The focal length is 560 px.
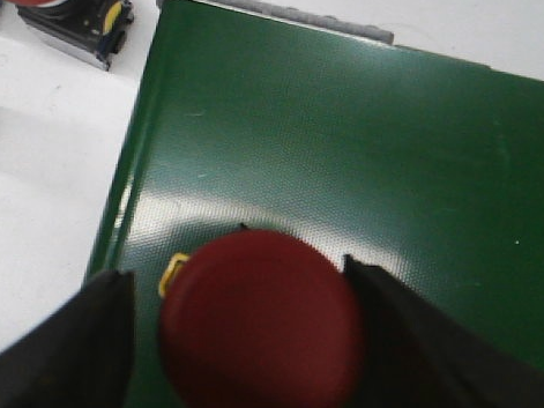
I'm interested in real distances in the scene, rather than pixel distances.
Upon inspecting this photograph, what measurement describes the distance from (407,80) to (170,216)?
0.294ft

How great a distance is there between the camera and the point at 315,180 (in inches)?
7.31

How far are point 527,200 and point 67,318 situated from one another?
0.490 feet

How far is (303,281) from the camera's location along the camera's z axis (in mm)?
109

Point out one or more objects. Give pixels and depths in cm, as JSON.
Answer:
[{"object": "green belt", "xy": [385, 154], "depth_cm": 18.7}, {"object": "red button", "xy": [260, 338], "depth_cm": 10.7}]

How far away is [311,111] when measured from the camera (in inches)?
7.36

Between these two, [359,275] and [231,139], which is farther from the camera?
[231,139]

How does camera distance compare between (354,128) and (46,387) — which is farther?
(354,128)

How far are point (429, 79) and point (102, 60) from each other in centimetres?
13.7

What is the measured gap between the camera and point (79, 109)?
0.830 feet

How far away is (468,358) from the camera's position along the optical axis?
0.09m

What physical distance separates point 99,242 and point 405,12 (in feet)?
0.57

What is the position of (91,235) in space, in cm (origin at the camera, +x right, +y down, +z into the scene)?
(-8.0, 1.4, 24.8)

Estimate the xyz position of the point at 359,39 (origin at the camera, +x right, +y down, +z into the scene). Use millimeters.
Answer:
(29, -54, 188)

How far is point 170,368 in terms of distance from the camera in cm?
10.7

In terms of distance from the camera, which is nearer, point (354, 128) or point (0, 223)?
point (354, 128)

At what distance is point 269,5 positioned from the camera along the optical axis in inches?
7.40

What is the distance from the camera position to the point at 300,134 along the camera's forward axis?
0.19 m
